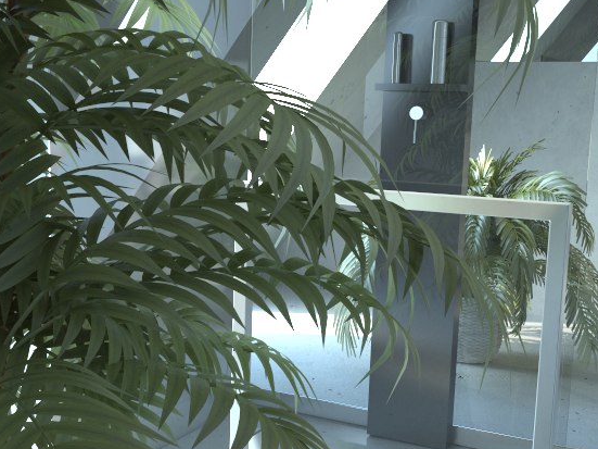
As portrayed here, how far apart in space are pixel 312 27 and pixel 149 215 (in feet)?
4.00

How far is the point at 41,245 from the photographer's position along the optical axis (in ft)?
2.64

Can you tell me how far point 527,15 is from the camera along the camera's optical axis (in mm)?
753

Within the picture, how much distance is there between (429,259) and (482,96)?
32 centimetres

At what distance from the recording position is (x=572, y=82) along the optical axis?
1.75 metres

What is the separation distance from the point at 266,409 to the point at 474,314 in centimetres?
117

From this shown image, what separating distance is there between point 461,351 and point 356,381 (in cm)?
23

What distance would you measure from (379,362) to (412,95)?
1006 mm

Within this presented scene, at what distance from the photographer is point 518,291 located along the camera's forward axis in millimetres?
1823

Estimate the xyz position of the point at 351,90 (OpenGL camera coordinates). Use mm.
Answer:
(101, 263, -1924)

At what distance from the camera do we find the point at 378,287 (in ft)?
6.37

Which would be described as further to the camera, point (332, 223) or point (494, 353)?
point (494, 353)

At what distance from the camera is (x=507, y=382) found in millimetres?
1848

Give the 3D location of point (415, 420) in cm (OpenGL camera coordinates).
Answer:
(23, -39, -194)

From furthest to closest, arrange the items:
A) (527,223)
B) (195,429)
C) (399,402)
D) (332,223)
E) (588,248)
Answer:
(588,248)
(195,429)
(399,402)
(527,223)
(332,223)

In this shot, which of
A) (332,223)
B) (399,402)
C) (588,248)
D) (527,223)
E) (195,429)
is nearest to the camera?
(332,223)

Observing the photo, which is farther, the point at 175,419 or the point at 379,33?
the point at 175,419

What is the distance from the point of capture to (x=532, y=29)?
742 millimetres

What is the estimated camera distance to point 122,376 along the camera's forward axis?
2.64ft

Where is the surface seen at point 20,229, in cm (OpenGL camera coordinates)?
(-23, 0, -79)

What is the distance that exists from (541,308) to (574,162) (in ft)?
0.89

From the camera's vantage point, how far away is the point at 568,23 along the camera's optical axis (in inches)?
68.5
